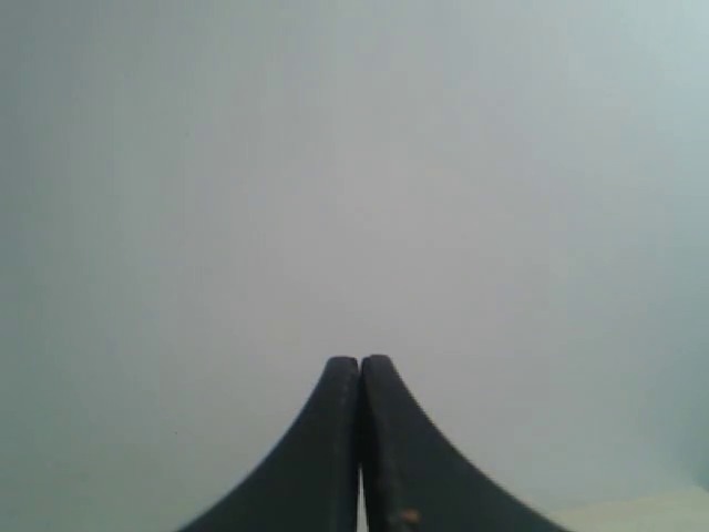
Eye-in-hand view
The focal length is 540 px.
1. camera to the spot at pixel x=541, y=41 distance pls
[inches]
Approximately 18.9 in
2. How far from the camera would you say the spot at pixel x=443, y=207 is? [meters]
Approximately 0.505 m
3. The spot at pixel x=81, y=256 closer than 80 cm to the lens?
Yes
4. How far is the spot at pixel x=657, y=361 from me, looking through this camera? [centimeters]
Approximately 57.4 cm
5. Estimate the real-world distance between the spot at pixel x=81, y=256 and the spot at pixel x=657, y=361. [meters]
Approximately 0.571 m
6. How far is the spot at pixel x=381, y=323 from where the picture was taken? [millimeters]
Approximately 525 mm
